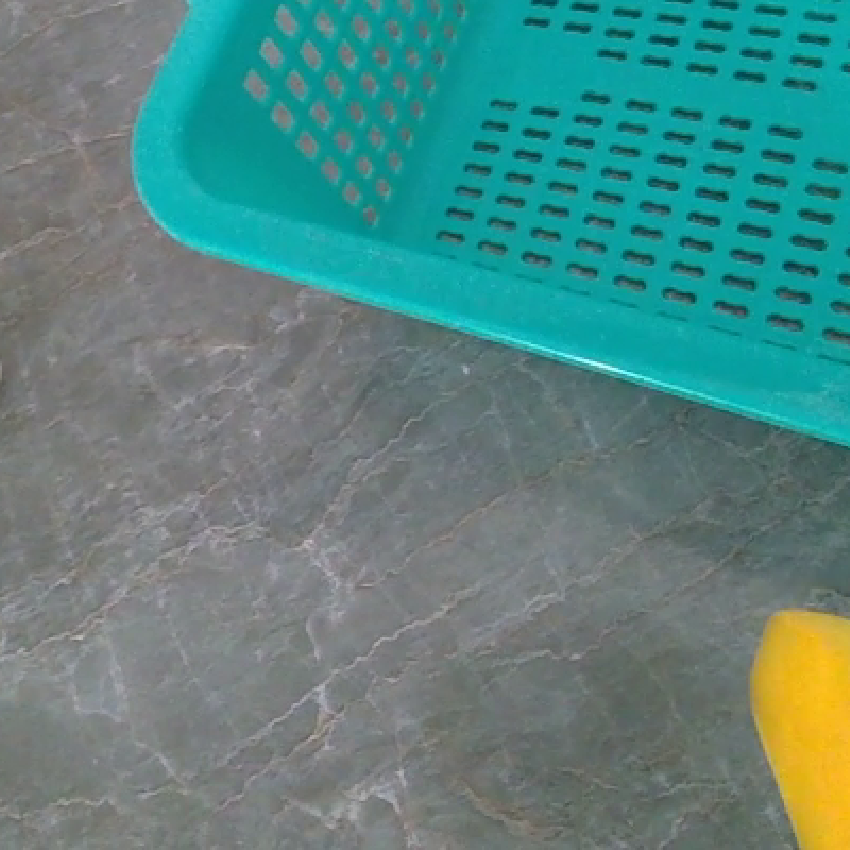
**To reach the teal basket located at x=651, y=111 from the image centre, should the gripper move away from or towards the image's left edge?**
Away from

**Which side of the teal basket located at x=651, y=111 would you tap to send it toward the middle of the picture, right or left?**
Right

